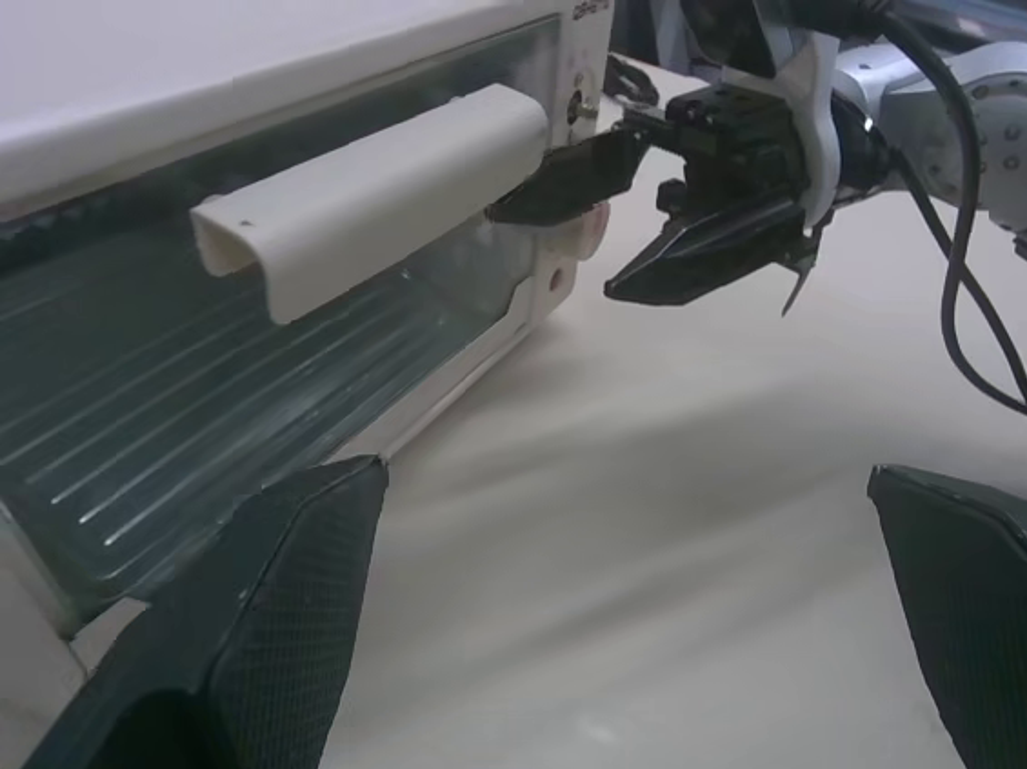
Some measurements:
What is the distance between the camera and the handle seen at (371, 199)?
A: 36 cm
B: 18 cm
B
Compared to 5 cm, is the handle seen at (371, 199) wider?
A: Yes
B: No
B
